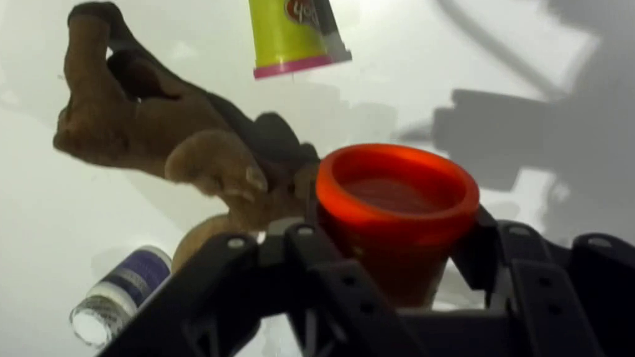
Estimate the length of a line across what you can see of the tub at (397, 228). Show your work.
Real size ≈ 4.7 cm
Edges: (318, 173), (451, 250)
Size in pixels = sqrt((451 - 318)^2 + (250 - 173)^2) = 154 px
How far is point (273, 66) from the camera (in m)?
0.264
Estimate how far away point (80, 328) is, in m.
0.351
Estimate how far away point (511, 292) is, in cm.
9.7
